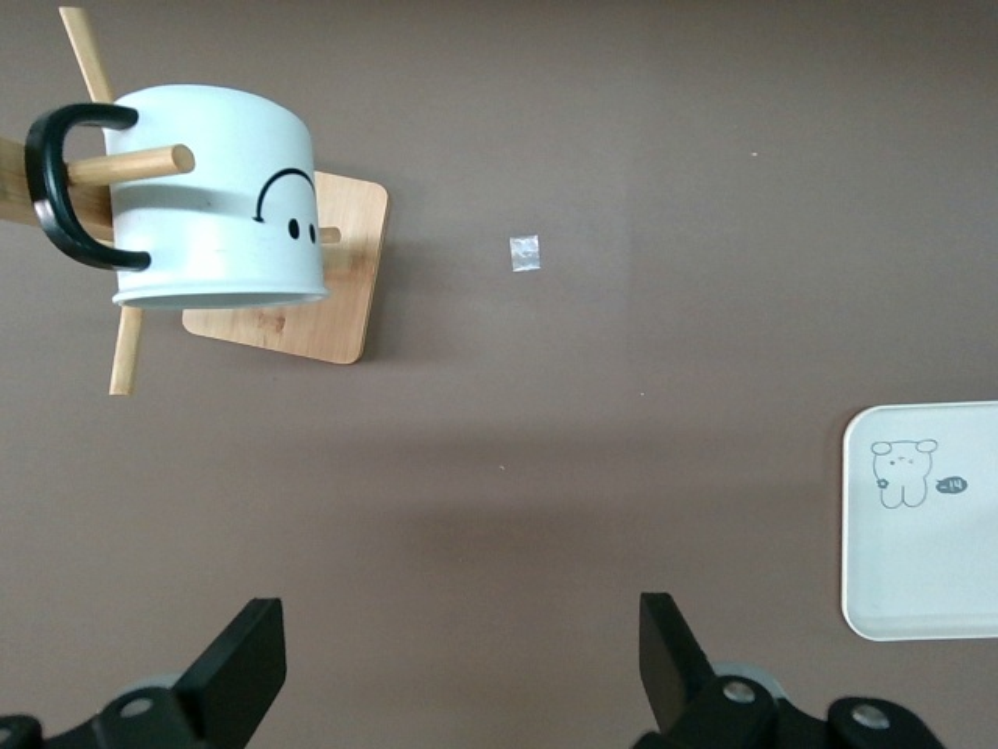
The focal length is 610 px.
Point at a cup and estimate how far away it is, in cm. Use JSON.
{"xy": [223, 234], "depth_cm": 24.9}
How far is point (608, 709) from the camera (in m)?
0.563
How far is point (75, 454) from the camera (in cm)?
54.9
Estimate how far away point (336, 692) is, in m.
0.565
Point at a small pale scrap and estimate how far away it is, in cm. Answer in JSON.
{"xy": [524, 248], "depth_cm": 53.0}
